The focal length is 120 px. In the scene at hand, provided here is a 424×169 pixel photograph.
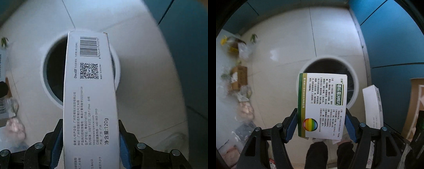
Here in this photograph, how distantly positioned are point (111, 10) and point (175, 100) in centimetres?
54.1

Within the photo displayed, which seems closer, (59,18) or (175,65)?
(175,65)

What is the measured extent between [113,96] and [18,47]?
87.7 centimetres

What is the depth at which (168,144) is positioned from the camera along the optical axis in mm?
538

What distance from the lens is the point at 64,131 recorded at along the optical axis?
8.8 cm

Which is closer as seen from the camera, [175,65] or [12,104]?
[175,65]

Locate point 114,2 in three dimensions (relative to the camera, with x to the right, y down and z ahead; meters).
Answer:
(0.063, -0.420, 0.518)

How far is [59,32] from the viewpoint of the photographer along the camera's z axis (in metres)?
0.598

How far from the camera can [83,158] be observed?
0.081 meters

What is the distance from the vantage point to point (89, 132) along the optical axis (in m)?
0.091

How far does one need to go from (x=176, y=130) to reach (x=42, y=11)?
1050 mm

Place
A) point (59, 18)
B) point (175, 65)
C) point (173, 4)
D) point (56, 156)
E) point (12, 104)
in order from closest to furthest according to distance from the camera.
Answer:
1. point (56, 156)
2. point (173, 4)
3. point (175, 65)
4. point (59, 18)
5. point (12, 104)

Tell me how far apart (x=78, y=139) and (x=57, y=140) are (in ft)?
0.056

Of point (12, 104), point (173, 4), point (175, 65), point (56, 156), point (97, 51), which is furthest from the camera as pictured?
point (12, 104)

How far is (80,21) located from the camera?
0.567 metres

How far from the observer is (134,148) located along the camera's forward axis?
7.7 cm

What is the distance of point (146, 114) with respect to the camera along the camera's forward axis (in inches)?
21.80

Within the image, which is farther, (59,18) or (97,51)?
(59,18)

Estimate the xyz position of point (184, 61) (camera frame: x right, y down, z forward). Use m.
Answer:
(0.272, -0.081, 0.341)

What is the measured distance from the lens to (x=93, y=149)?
0.281 feet

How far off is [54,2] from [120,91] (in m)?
0.659

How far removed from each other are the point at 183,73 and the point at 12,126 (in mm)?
1107

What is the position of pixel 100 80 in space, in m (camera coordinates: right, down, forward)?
(-0.003, -0.003, 0.111)
